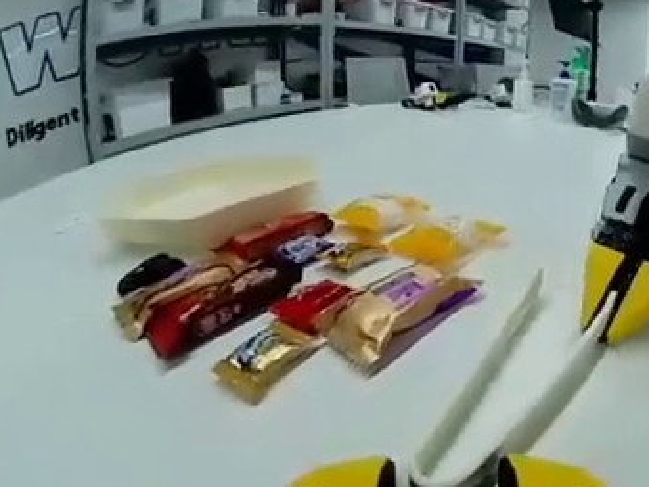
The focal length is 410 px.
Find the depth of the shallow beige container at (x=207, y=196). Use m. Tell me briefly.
The camera is 0.42 m from the shallow beige container at (x=207, y=196).
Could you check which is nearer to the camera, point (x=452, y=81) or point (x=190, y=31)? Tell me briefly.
Point (x=190, y=31) sits closer.
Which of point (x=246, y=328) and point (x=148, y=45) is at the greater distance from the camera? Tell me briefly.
Point (x=148, y=45) lies farther out.
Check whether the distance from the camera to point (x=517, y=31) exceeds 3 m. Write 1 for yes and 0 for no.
1
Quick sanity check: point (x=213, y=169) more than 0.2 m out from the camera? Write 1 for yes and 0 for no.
1
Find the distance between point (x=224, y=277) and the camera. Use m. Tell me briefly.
0.23 m, roughly.
